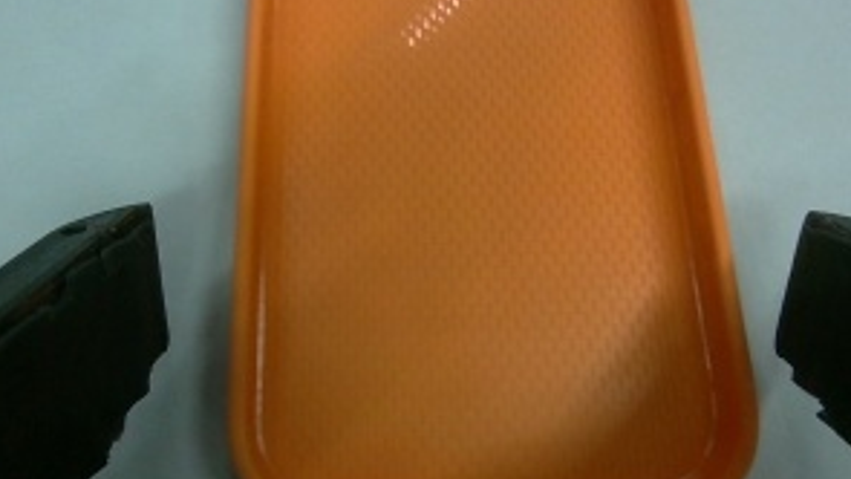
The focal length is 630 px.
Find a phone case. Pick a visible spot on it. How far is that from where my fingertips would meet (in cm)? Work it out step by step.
Where the fingertips would meet: pixel (465, 249), depth ≈ 11.4 cm
Phone case: pixel (491, 220), depth ≈ 10.5 cm
Ahead = object depth - fingertip depth = 10.5 - 11.4 = -0.9 cm
Right of the fingertips ≈ 0.4 cm
Down from the fingertips ≈ -0.5 cm
Straight-line distance = √(ahead² + right² + down²) = √((-0.9)² + 0.4² + (-0.5)²) = 1.1 cm
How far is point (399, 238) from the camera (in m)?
0.104
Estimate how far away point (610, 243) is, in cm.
10.4
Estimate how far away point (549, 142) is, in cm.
10.9
